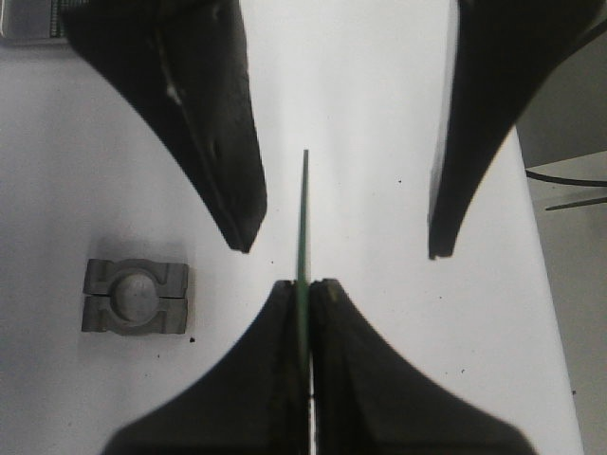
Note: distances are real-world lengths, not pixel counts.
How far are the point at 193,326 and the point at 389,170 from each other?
0.147 meters

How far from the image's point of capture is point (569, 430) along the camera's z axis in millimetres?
260

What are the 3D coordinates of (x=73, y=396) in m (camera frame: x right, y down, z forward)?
(-0.120, 0.099, 0.244)

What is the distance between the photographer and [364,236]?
0.276 m

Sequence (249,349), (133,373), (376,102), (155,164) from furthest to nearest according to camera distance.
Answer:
(376,102), (155,164), (133,373), (249,349)

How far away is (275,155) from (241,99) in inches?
6.20

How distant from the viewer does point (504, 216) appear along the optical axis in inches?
11.26

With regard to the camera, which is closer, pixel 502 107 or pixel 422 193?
pixel 502 107

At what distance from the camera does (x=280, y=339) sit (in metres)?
0.089

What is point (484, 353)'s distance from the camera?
0.874ft

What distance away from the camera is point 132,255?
262mm

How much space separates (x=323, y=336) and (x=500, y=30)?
0.066m

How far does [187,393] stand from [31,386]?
22.6 cm

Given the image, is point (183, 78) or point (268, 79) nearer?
point (183, 78)

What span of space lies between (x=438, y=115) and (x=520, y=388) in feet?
0.551

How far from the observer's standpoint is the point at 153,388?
0.248 meters

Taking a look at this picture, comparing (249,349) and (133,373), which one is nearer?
(249,349)

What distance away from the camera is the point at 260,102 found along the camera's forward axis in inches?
11.43

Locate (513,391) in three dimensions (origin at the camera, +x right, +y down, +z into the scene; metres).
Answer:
(0.117, 0.104, 0.263)

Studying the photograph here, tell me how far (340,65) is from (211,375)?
0.845ft

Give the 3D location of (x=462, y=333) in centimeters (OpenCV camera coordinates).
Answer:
(9.1, 7.3, 26.8)

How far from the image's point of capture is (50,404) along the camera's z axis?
0.794ft

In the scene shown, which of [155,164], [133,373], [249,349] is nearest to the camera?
[249,349]
